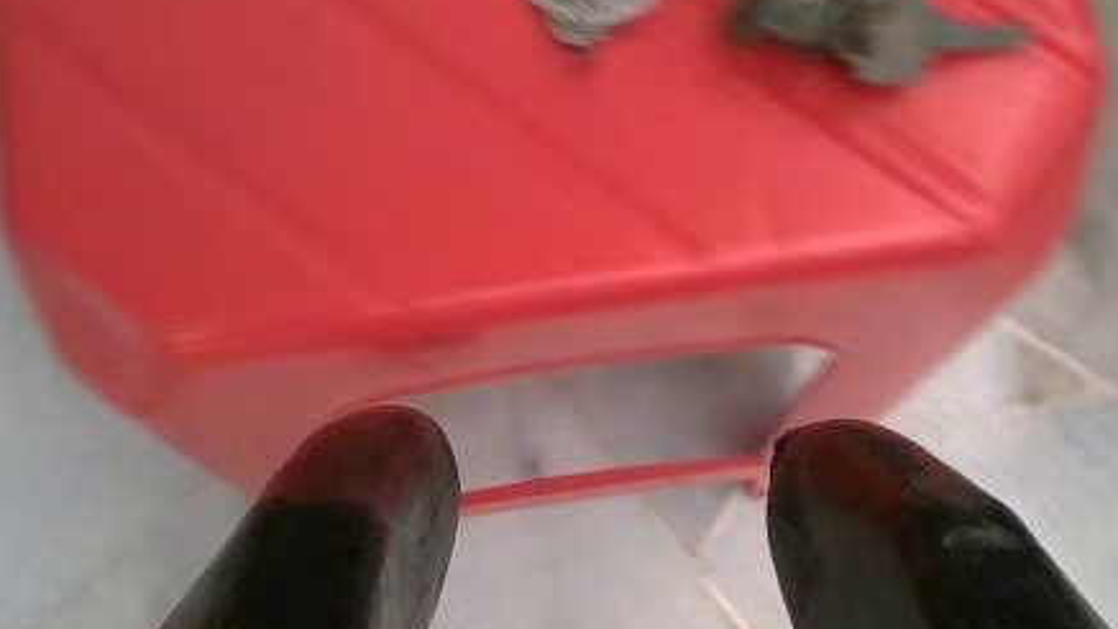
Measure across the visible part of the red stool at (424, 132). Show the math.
Real size: about 25.8 cm
Edge pixels: (1, 132), (1091, 132)
Apparent size = 1091 - 1 = 1090 px
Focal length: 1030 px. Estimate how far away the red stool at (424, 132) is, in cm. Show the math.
Distance = focal length * real size / apparent size = 1030 * 25.8 / 1090 = 24.4 cm
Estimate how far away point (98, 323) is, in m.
0.24
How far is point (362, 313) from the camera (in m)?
0.24
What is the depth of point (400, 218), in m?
0.24
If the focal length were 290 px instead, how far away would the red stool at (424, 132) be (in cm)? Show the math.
Distance = focal length * real size / apparent size = 290 * 25.8 / 1090 = 6.9 cm
